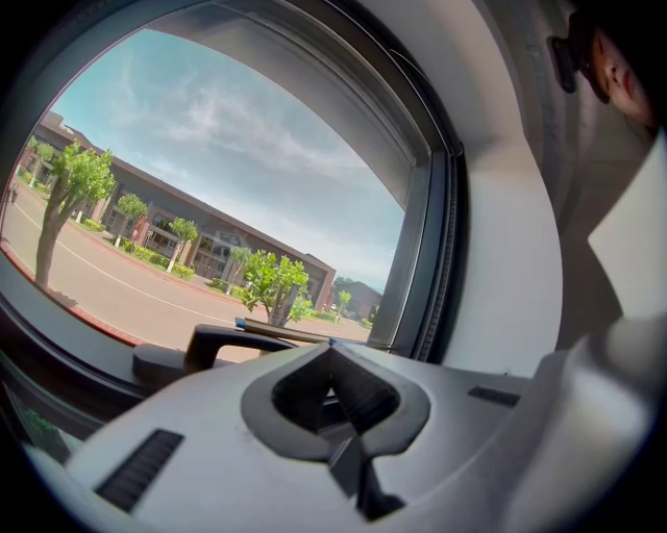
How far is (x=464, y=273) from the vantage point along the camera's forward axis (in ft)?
1.120

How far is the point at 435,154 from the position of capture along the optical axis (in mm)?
449

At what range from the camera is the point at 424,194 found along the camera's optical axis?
0.447 meters

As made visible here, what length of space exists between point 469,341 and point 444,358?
73 millimetres

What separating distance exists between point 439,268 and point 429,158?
0.448 metres

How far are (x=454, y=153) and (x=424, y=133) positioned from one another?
0.128m

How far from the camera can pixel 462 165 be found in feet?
1.326

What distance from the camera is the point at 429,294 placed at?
339mm

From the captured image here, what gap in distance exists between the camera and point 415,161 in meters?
0.512

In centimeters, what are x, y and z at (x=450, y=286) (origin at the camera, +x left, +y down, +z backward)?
(-29.7, 4.9, -33.8)

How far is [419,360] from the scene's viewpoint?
0.996ft

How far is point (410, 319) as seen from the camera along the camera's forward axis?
1.138 ft

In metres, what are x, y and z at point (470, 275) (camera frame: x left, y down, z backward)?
(-0.358, 0.020, -0.329)

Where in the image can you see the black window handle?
[224, 339]

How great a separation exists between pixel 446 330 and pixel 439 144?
0.616 m
